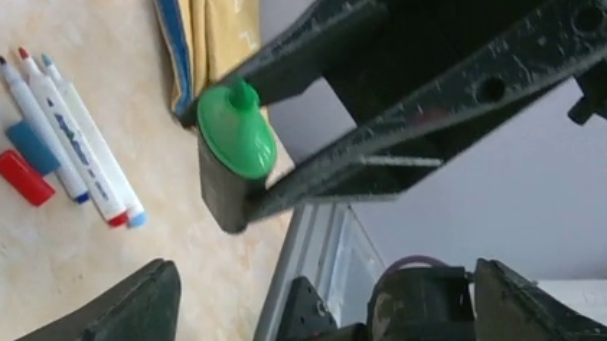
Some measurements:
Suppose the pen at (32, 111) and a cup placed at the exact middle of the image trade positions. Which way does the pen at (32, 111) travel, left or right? right
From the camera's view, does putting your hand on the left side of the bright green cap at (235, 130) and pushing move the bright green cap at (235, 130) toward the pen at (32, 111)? no
